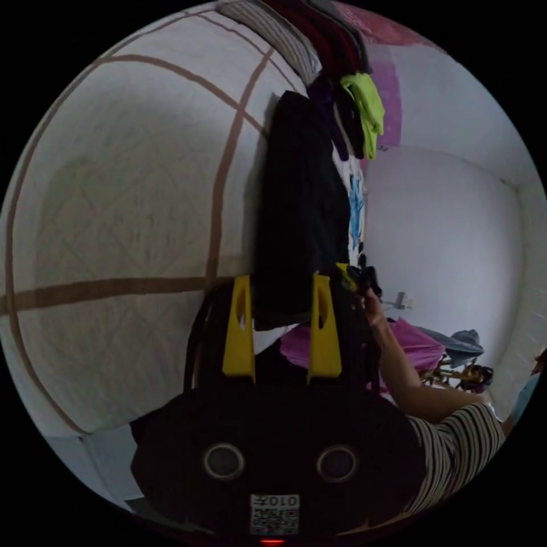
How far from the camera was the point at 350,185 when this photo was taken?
0.558m
